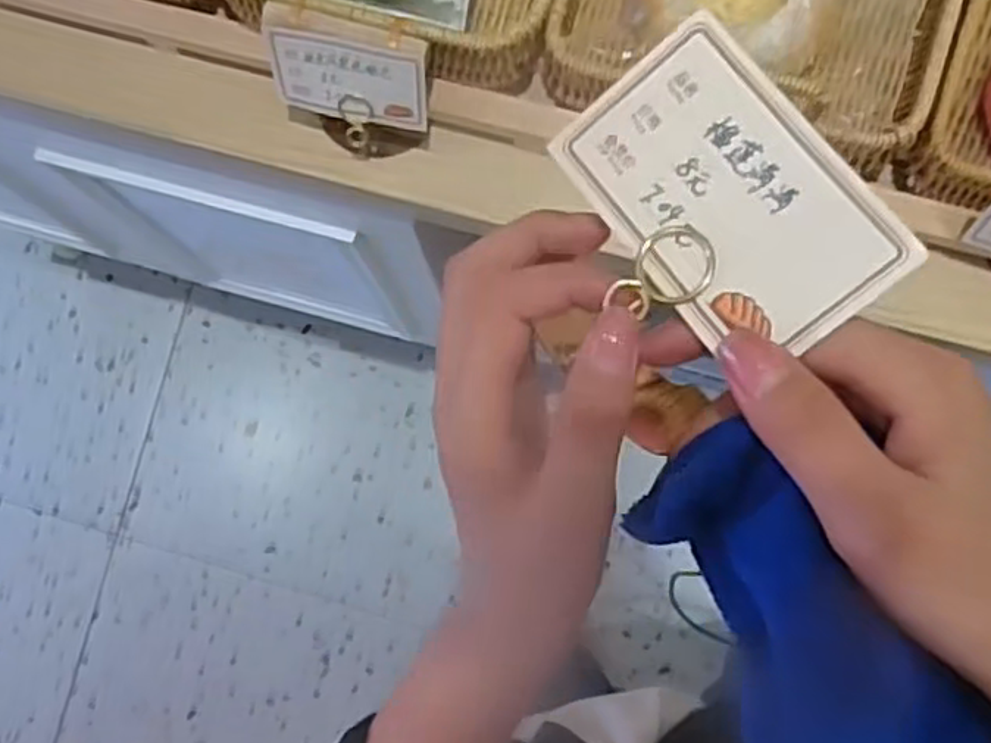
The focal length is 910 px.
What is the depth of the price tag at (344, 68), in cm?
50.4
